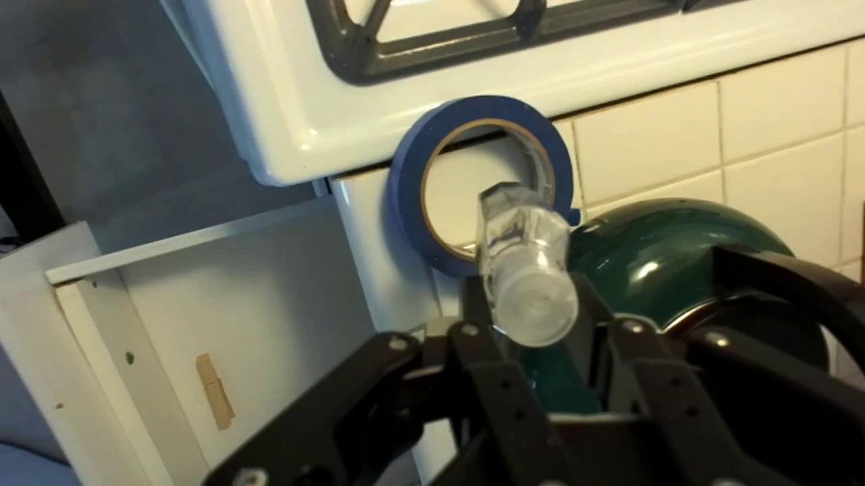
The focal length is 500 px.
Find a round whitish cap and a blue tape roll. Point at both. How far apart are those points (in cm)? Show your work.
Round whitish cap: at (534, 306), depth ≈ 15.1 cm
Blue tape roll: at (411, 175), depth ≈ 26.9 cm
Offset across the image ≈ 7.1 cm
Depth offset = 26.9 - 15.1 = 11.8 cm
Distance = sqrt(offset across the image^2 + depth offset^2) = sqrt(7.1^2 + 11.8^2) = 13.8 cm
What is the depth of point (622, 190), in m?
0.334
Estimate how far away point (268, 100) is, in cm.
26.2
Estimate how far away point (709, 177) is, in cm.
34.9
